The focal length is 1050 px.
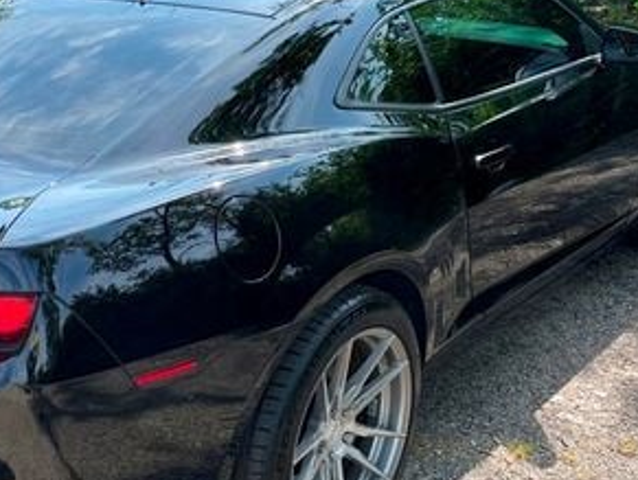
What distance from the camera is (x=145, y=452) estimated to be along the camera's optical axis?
2223mm

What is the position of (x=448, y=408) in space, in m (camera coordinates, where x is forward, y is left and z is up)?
(3.64, -0.44, -0.58)

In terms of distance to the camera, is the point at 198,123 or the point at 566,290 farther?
the point at 566,290

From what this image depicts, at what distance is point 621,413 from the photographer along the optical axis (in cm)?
368

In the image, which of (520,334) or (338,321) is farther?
(520,334)

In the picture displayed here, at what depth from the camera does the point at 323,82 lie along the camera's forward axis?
9.50 feet

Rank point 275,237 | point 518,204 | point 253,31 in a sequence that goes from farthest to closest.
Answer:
point 518,204 → point 253,31 → point 275,237

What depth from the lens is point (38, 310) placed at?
2.01 metres

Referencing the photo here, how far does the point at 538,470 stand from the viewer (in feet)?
10.9

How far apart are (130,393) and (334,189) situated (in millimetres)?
799

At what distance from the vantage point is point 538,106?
143 inches

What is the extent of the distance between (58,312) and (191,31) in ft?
3.80

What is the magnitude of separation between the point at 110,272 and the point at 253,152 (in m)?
0.60

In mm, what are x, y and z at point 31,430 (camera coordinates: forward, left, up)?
(2029, 569, -379)

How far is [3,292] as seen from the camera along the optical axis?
6.56ft

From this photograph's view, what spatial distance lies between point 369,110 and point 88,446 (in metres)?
1.31

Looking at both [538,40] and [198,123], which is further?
[538,40]

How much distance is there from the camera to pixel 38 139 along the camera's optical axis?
2.56m

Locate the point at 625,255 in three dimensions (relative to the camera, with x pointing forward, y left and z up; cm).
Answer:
(501, -139, -7)

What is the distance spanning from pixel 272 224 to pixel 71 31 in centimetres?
99

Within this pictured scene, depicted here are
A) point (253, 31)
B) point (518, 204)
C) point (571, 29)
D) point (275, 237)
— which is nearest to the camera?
point (275, 237)

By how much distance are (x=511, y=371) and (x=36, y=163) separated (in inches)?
83.0

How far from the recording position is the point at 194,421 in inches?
90.0
